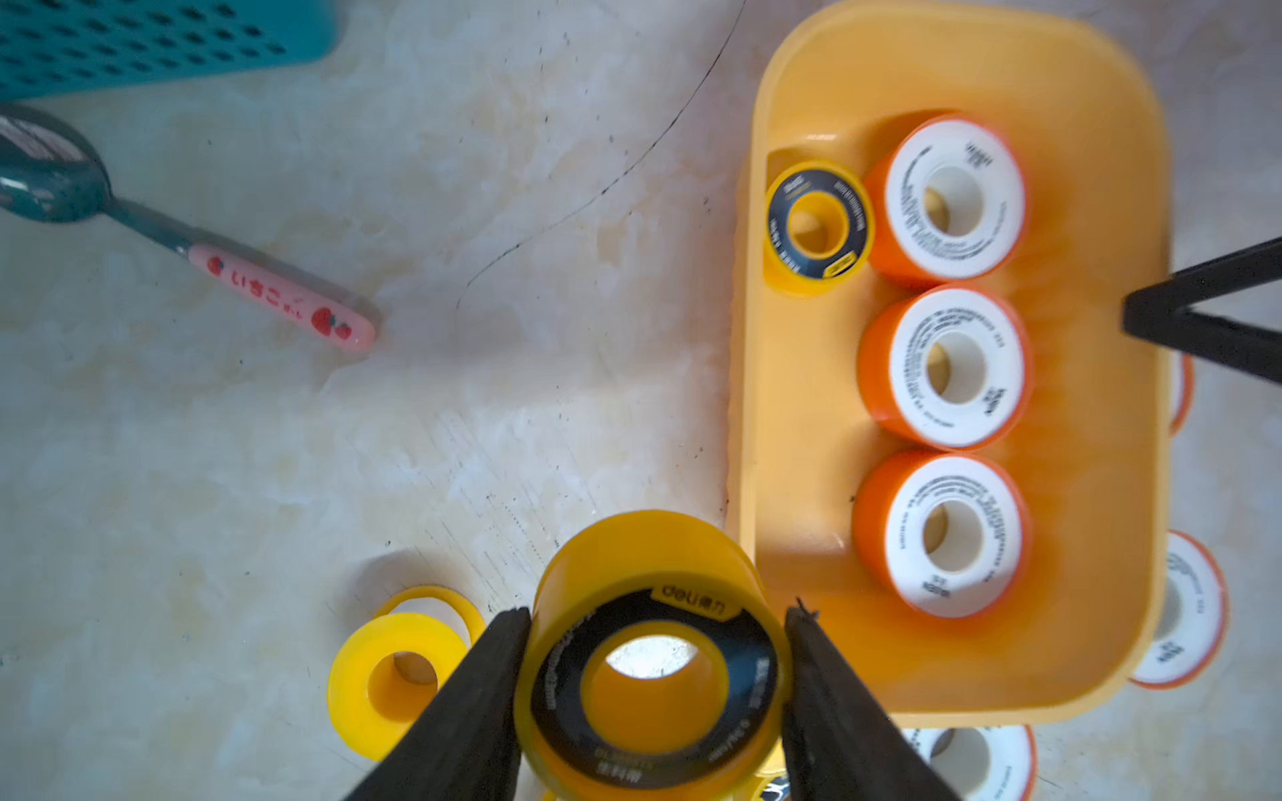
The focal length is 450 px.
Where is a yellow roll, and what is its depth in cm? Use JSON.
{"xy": [678, 735], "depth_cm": 8.9}
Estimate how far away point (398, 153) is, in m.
0.204
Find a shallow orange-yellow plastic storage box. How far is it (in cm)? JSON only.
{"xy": [879, 65], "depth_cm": 18.0}
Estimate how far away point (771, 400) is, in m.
0.214
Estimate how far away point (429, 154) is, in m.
0.205
